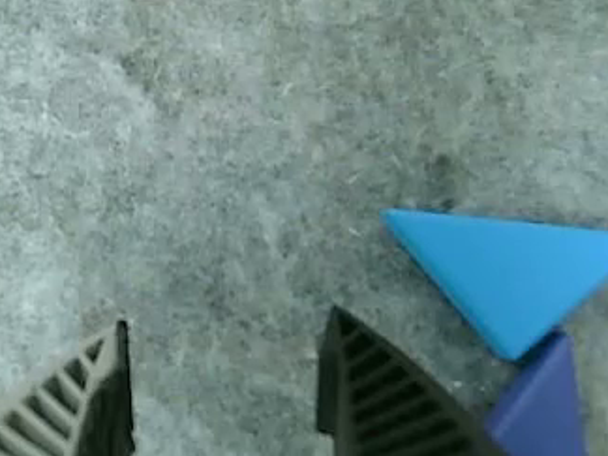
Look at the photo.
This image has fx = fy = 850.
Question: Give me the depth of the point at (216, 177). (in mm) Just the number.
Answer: 159

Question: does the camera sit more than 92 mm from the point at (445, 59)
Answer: Yes

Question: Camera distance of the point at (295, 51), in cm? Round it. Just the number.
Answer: 17

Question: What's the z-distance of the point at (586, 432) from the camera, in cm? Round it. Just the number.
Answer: 16

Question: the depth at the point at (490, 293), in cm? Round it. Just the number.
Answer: 15

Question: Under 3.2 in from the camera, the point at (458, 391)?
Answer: No

